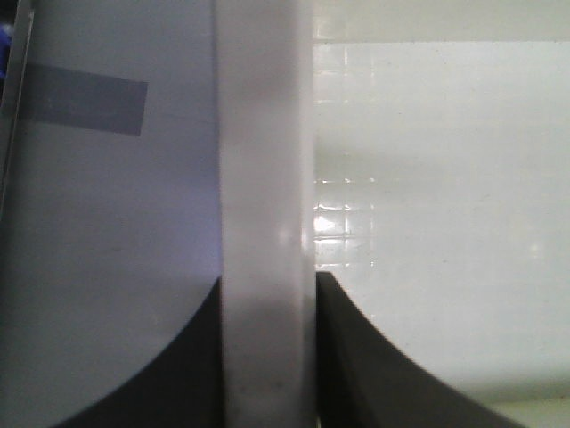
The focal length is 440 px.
[request] When you look at this picture and think about how far things are from the camera, which would you say is nearer, point 370,371 or point 344,178?
[reply] Point 370,371, I think.
[request] Please determine how far apart point 263,306 and point 465,300 are.
[reply] 23.4 cm or so.
[request] which one closer to camera, point 263,306 or point 362,173?
[reply] Point 263,306 sits closer.
